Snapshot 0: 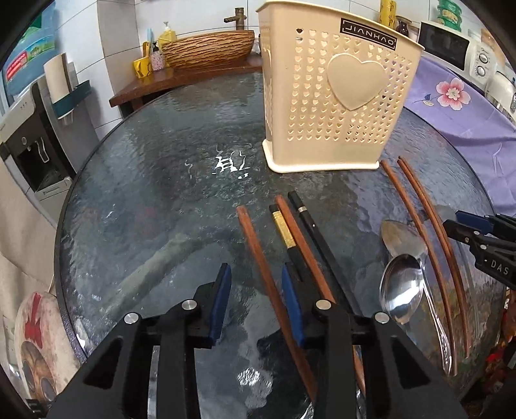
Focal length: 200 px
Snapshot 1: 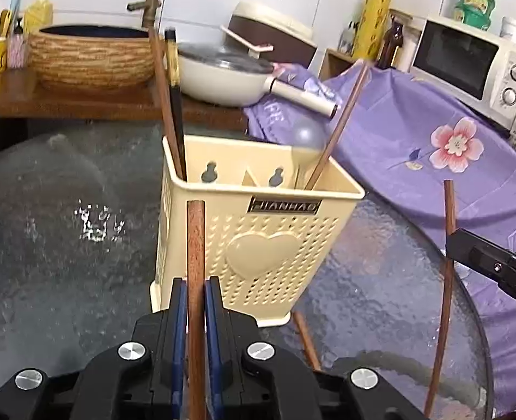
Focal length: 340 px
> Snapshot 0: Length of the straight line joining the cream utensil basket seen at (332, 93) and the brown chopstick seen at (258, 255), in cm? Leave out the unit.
13.7
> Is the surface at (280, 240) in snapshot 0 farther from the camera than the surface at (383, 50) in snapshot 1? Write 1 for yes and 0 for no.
0
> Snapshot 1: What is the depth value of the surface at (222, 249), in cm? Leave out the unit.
22.8
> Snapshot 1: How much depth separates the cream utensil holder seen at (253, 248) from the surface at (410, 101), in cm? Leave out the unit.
69.0
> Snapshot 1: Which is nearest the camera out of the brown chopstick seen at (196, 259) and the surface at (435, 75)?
brown chopstick seen at (196, 259)
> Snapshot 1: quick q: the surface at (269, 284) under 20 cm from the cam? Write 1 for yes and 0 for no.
0
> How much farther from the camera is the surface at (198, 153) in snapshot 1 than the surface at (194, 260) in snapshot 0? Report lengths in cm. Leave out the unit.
11.4
